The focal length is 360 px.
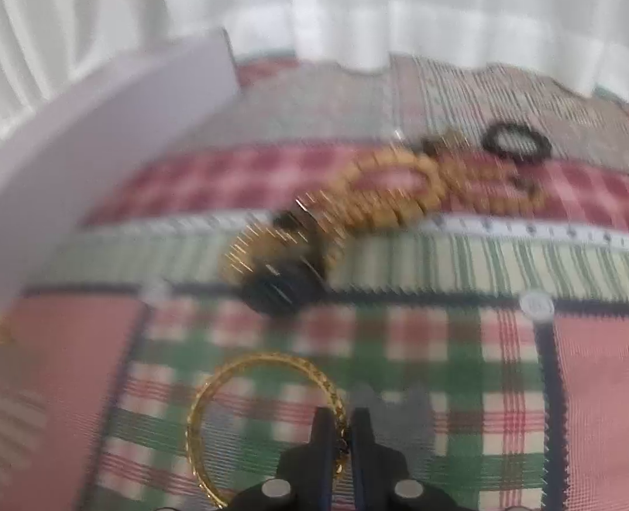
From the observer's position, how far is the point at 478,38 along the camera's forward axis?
1.240 ft

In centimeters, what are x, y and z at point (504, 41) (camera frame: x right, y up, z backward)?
(25.9, 32.6, -40.2)

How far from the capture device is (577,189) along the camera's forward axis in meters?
0.24

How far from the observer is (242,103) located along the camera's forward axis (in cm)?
41.7

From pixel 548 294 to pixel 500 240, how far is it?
0.05m

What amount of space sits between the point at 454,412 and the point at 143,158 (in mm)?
378

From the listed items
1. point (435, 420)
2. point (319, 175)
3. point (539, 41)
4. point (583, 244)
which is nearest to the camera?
point (435, 420)

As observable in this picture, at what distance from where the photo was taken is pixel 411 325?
18.4cm

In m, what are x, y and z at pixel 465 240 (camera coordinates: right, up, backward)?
(0.096, 0.012, -0.217)

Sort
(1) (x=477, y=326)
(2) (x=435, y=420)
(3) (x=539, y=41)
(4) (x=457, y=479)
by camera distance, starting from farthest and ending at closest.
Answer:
1. (3) (x=539, y=41)
2. (1) (x=477, y=326)
3. (2) (x=435, y=420)
4. (4) (x=457, y=479)

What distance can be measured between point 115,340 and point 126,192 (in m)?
0.18

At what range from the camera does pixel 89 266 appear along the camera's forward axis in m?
0.27

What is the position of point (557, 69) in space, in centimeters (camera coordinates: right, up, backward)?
(32.9, 28.6, -37.7)

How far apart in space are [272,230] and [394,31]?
1.317ft

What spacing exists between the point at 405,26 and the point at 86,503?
1.990 ft

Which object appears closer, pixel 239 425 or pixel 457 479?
pixel 457 479

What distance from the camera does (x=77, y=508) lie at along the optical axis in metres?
0.13

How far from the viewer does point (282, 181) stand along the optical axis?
287 millimetres

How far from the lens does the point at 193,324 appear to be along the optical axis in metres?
0.21

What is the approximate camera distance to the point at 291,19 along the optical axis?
45.2 cm

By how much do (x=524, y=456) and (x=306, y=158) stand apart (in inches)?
10.62

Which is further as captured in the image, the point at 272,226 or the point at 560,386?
the point at 272,226
